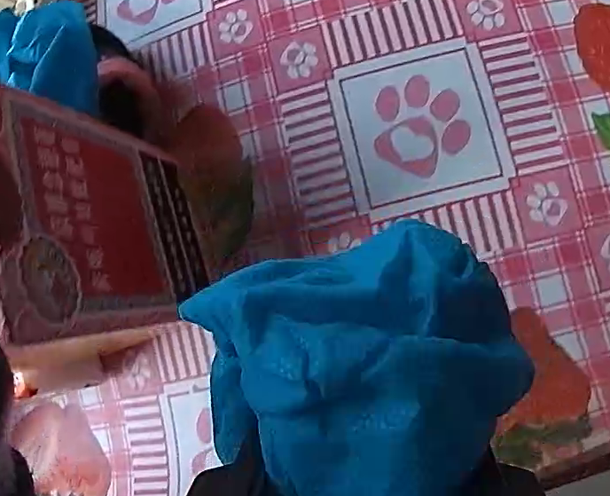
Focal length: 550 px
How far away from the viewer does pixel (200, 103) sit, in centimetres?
27.9 cm
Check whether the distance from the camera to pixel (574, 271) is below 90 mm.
no
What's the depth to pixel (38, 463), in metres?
0.293 m
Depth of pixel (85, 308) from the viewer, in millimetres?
158 mm
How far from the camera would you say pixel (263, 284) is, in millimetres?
103 mm
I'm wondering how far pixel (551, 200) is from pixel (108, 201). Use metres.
0.191 m
